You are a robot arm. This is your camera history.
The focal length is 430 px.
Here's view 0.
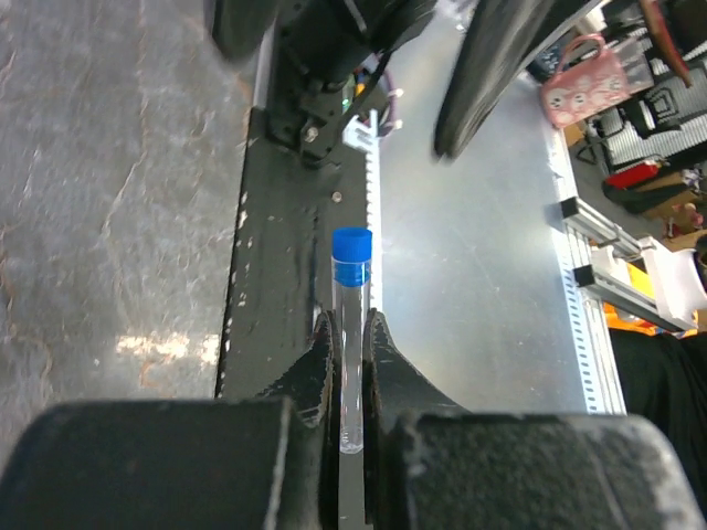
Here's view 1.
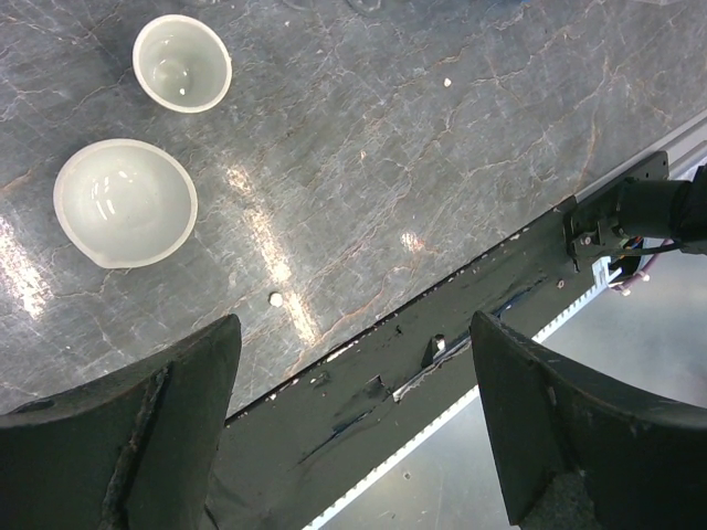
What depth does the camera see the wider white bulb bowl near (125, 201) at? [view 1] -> 0.223 m
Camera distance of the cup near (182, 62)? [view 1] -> 0.239 m
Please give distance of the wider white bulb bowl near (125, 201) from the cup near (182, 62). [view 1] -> 0.085 m
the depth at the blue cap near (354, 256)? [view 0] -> 0.131 m
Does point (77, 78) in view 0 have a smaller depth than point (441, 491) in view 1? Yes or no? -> yes
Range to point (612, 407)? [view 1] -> 0.067 m
